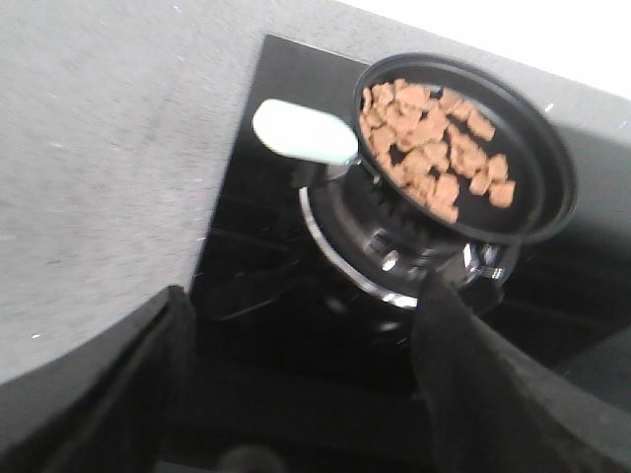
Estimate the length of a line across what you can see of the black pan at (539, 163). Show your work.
Physical span ≈ 16.1 cm
Edges: (356, 84), (571, 213)
Apparent span = √((571 − 356)² + (213 − 84)²) = 251 px
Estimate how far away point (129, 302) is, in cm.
29.2
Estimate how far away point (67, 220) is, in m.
0.310
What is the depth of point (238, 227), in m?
0.339
